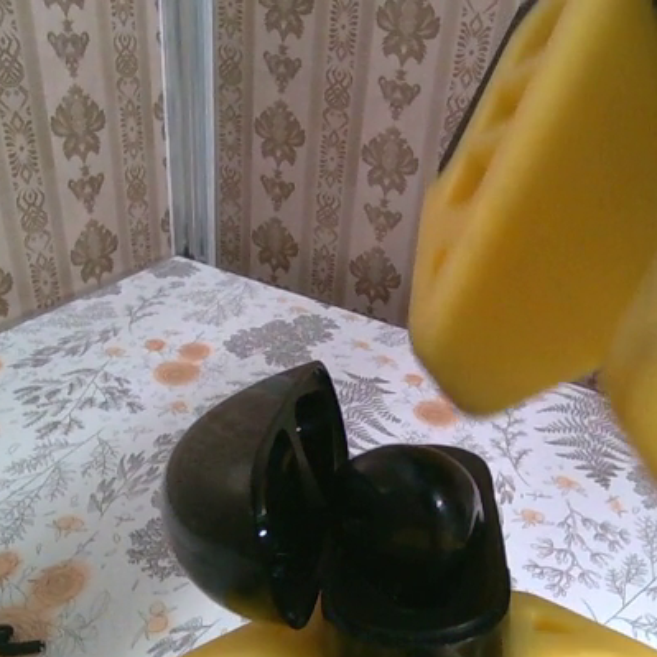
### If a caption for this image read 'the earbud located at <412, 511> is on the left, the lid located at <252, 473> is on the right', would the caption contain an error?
Yes.

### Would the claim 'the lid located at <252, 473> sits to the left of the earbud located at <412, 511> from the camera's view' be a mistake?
No.

